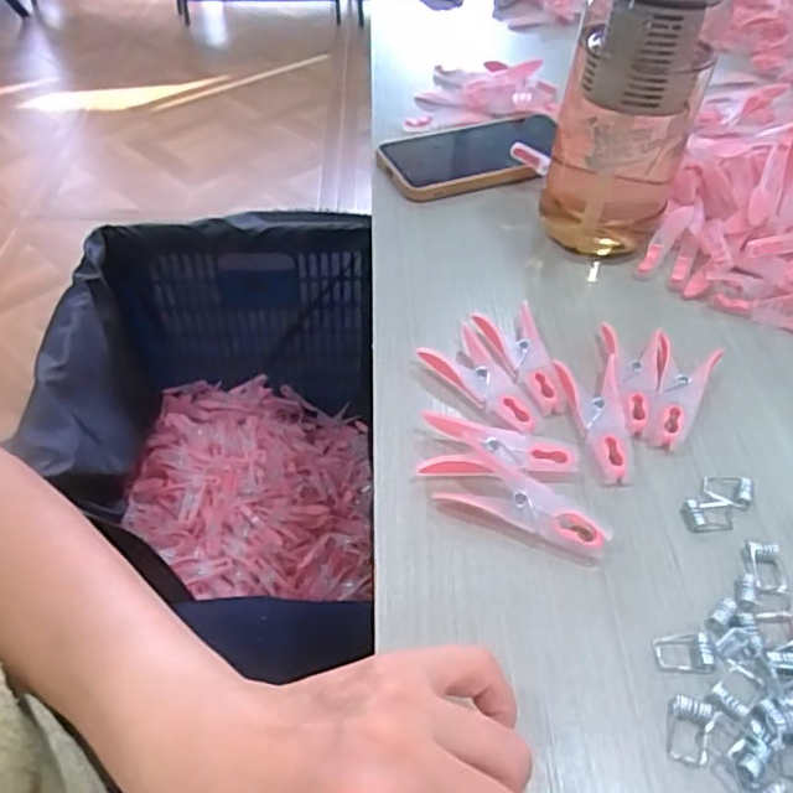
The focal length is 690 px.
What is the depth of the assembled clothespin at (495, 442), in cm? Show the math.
Edges: (423, 420), (578, 461)
Real size ≈ 7.9 cm
Apparent size = √((578 − 423)² + (461 − 420)²) = 160 px
Distance = focal length × real size ÷ apparent size = 690 × 7.9 ÷ 160 = 34.1 cm
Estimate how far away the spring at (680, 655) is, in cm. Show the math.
Edges: (652, 652), (714, 652)
Real size ≈ 2.5 cm
Apparent size = 714 − 652 = 62 px
Distance = focal length × real size ÷ apparent size = 690 × 2.5 ÷ 62 = 27.8 cm
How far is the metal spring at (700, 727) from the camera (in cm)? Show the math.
Edges: (691, 697), (691, 766)
Real size ≈ 2.6 cm
Apparent size = 766 − 697 = 69 px
Distance = focal length × real size ÷ apparent size = 690 × 2.6 ÷ 69 = 26.0 cm
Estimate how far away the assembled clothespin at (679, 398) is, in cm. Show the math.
Edges: (660, 331), (673, 451)
Real size ≈ 6.5 cm
Apparent size = √((673 − 660)² + (451 − 331)²) = 121 px
Distance = focal length × real size ÷ apparent size = 690 × 6.5 ÷ 121 = 37.1 cm
